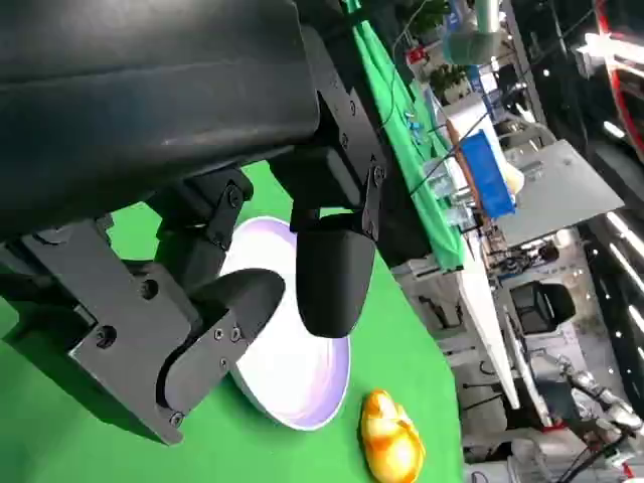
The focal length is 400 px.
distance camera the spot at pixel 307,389 375 mm
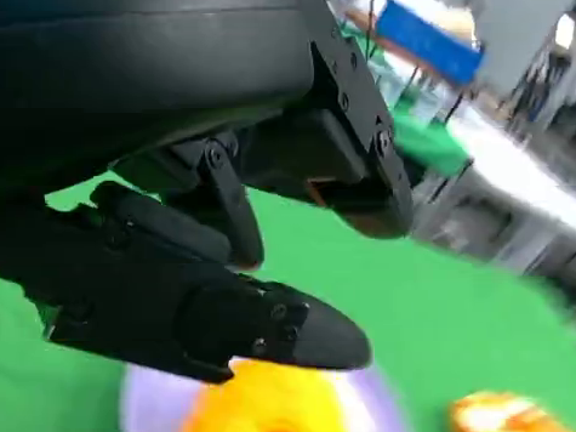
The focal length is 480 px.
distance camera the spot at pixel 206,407 261 mm
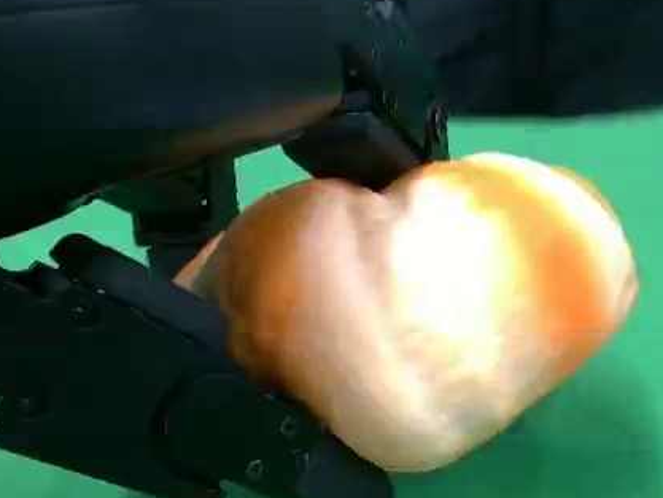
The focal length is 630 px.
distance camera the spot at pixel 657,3 647 mm
